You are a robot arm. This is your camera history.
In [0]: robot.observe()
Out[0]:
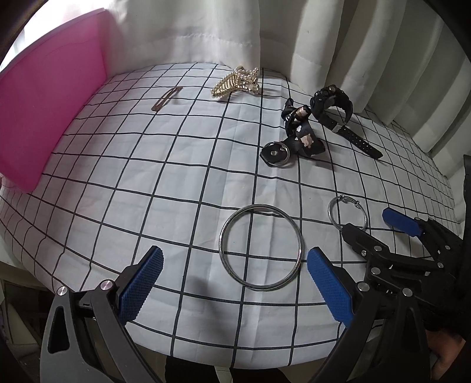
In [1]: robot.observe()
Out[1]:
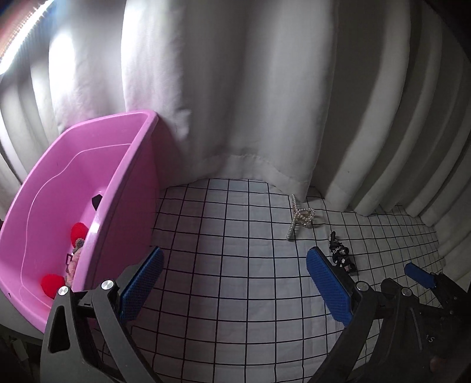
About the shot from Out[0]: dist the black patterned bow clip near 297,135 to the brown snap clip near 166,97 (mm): 201
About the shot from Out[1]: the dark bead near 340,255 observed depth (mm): 288
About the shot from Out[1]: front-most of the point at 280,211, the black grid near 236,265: black grid near 236,265
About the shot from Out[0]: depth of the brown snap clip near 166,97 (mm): 235
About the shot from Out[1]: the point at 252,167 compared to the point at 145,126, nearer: point at 145,126
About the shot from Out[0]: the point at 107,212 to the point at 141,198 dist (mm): 40
